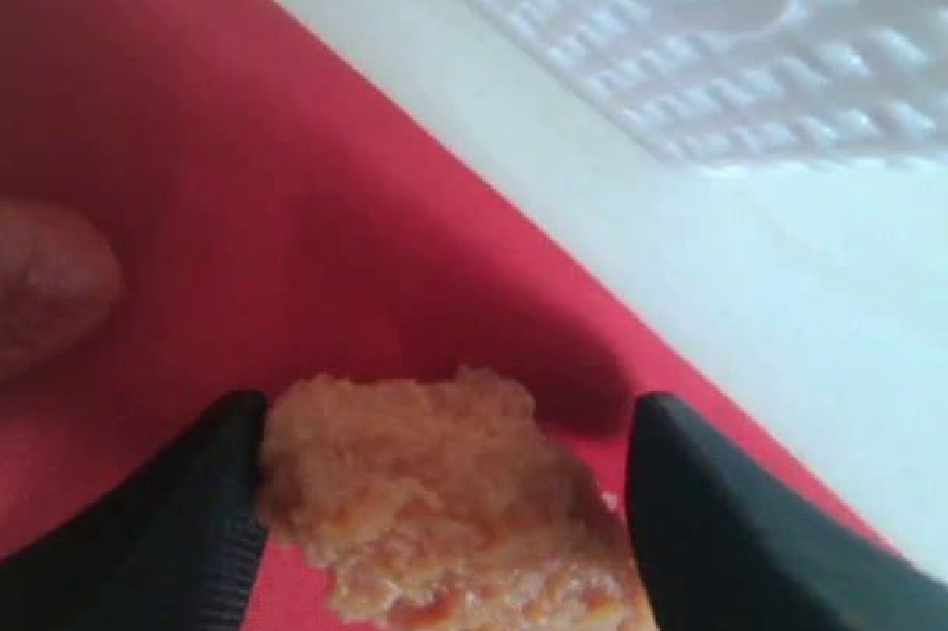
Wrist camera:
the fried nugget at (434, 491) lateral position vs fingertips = Left: 0.3 centimeters
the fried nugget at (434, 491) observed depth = 10.6 centimeters
